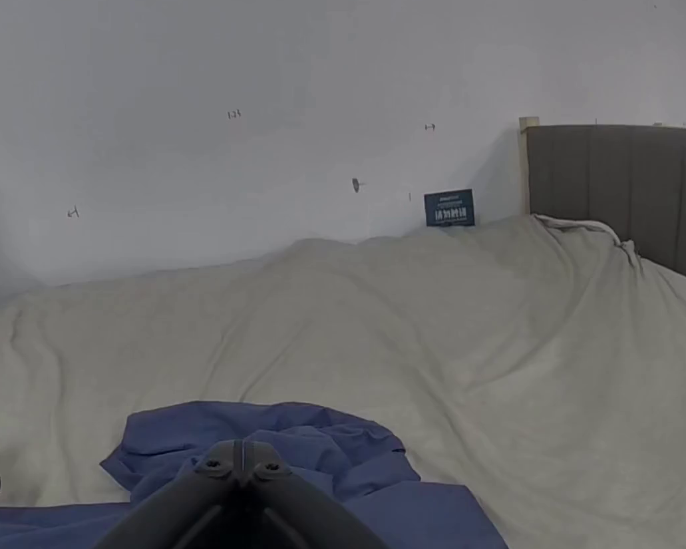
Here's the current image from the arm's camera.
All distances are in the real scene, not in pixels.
Going straight from point (394,476) to point (452,404) covers 5.6 inches.
In terms of distance to the camera, between point (57,270) and point (394,476) the larger belongs to point (57,270).
From the viewpoint of this photo, point (452,404) is 16.5 inches away.
As the crow flies, point (118,70) to point (57,270) is 30.5 inches.
Of point (326,197) and point (538,327), the one farther from the camera is point (326,197).
In camera coordinates, point (118,70) has a depth of 37.7 inches.
From the lens, point (71,184) is about 41.0 inches away.
